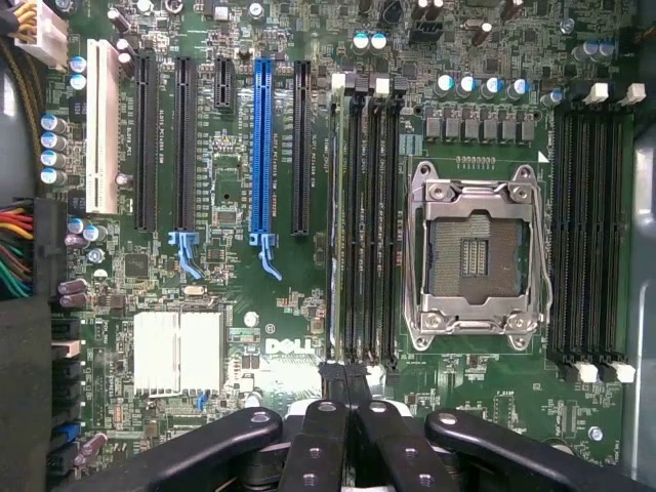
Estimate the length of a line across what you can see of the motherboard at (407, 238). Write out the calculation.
Actual size ≈ 30.4 cm
Edge pixels: (66, 238), (628, 238)
Apparent size = 628 − 66 = 562 px
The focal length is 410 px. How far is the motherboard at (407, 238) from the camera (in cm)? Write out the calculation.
Distance from the camera = focal length × actual size / apparent size = 410 × 30.4 / 562 = 22.2 cm
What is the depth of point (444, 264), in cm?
22.0
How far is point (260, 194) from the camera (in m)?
0.212
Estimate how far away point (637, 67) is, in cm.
22.6
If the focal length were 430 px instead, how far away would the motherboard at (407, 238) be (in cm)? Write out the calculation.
Distance from the camera = focal length × actual size / apparent size = 430 × 30.4 / 562 = 23.3 cm
